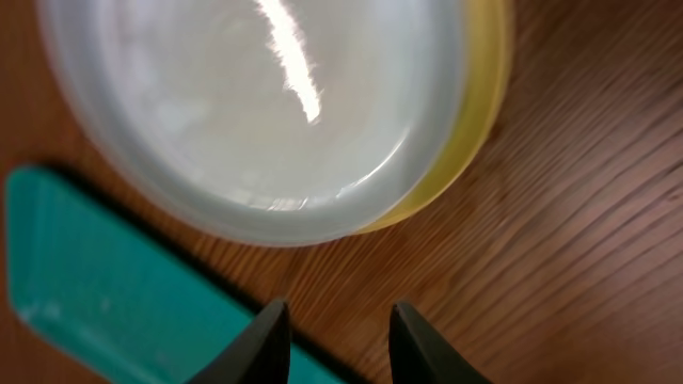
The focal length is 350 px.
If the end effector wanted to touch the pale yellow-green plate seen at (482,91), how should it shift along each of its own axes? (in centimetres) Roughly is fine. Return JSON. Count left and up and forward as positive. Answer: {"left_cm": -7, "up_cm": 5, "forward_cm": 10}
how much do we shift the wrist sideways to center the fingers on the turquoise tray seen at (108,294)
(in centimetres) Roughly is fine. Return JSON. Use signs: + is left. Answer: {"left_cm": 24}
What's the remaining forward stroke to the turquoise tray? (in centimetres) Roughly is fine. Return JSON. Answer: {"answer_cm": 21}
